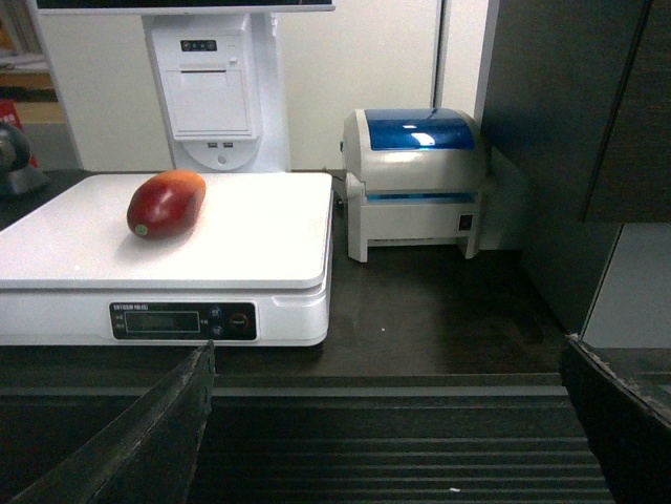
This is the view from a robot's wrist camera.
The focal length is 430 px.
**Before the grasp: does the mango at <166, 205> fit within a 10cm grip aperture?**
yes

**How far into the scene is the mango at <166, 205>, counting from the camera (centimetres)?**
Depth: 39.8cm.

